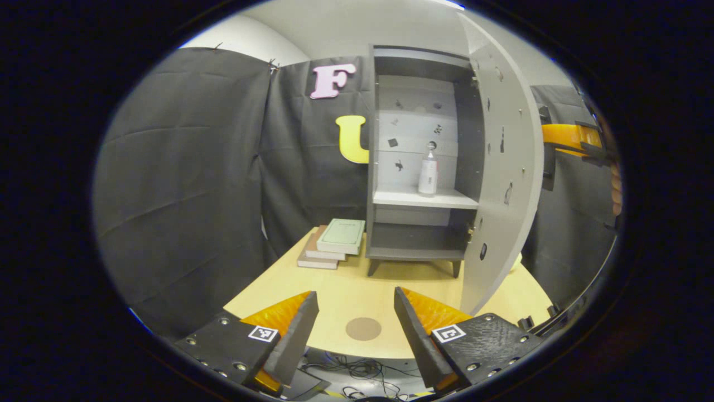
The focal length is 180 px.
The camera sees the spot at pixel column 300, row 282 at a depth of 24 inches.
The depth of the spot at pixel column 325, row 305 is 20 inches.
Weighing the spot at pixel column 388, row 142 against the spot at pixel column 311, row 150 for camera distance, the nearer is the spot at pixel column 388, row 142.
